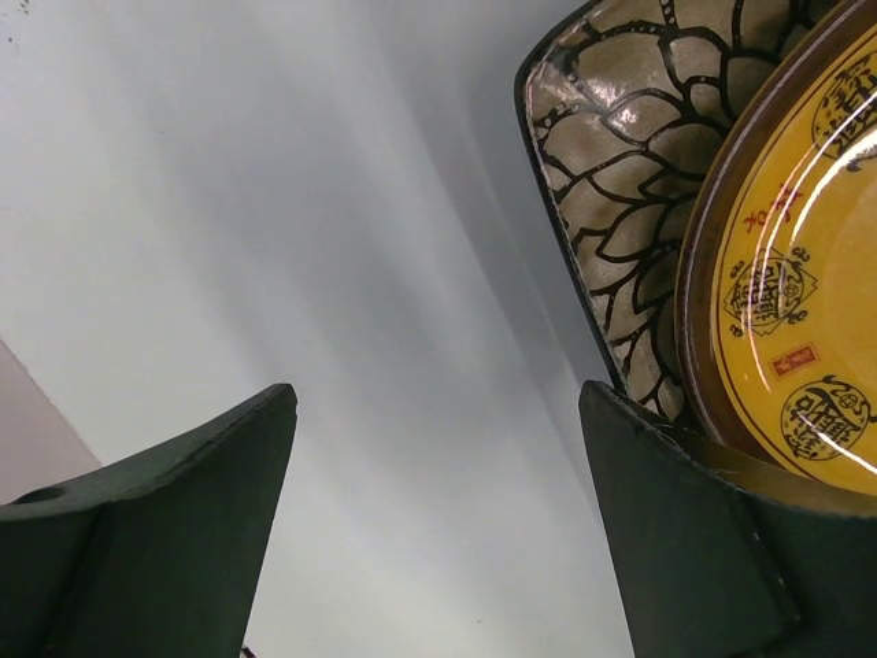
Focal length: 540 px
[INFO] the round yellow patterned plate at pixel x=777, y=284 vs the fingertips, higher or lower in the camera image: Higher
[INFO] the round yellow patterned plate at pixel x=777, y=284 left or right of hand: Right
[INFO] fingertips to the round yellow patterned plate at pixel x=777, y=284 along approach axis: 0.7 centimeters
